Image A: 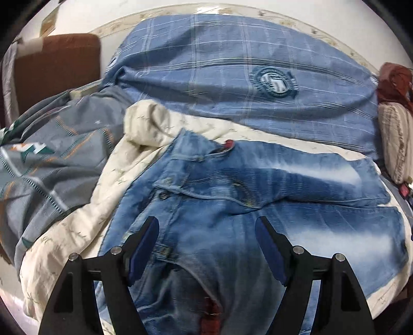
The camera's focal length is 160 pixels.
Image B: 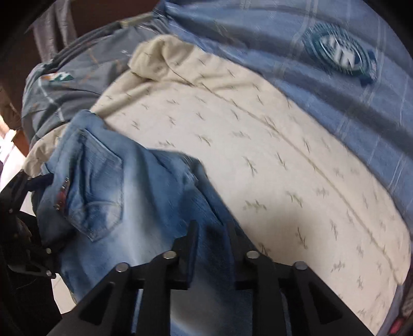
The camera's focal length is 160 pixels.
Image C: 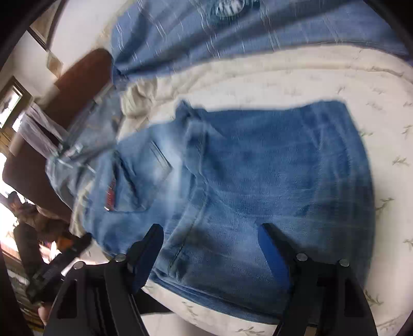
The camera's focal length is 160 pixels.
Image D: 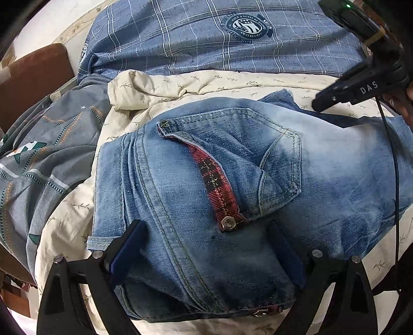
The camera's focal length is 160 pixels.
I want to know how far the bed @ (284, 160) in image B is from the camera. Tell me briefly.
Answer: About 19.5 centimeters.
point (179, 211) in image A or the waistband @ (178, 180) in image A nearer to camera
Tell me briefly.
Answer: Point (179, 211) in image A is closest.
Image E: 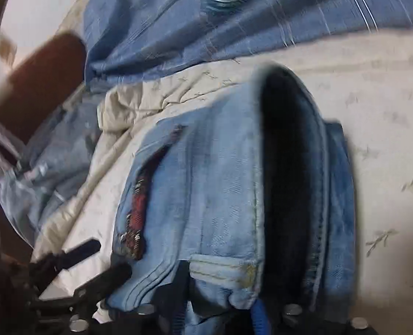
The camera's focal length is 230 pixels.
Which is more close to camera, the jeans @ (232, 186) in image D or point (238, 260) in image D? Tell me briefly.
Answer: Point (238, 260) in image D, it seems.
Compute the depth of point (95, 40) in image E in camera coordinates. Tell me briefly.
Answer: It's 54.0 centimeters away.
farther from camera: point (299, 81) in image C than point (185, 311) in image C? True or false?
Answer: true
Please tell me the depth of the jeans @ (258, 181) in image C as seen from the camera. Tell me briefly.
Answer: 12.2 centimeters, roughly.
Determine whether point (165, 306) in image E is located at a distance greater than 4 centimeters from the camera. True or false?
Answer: true
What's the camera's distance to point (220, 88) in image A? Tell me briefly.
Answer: It's 37.0 centimeters away.
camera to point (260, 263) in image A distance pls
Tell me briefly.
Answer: It's about 13.6 centimeters away.
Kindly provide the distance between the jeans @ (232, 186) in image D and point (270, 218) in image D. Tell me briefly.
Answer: Best guess: 3.8 centimeters.
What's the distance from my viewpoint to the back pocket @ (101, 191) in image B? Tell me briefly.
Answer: Maybe 14.8 centimeters.
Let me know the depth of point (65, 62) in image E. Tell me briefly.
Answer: Depth: 84.7 centimeters.
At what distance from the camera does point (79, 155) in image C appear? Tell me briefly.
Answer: It's about 34.7 centimeters away.
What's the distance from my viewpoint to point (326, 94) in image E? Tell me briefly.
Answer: I'd estimate 22.3 centimeters.
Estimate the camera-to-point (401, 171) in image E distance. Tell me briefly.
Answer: It's roughly 12.3 centimeters from the lens.
